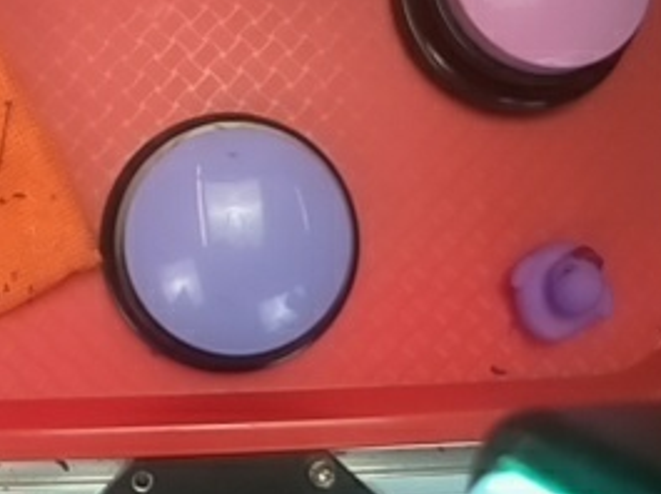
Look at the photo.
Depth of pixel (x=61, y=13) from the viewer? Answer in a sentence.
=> Pixel (x=61, y=13) sits about 0.272 m away.
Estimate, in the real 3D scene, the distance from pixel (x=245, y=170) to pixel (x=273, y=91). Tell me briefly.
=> Just about 0.052 m.
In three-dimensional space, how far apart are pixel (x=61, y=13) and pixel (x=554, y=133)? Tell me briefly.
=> About 0.181 m apart.
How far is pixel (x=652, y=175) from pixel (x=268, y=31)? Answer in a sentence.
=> My estimate is 0.150 m.
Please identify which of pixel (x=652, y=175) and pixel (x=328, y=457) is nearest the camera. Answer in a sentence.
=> That would be pixel (x=328, y=457).
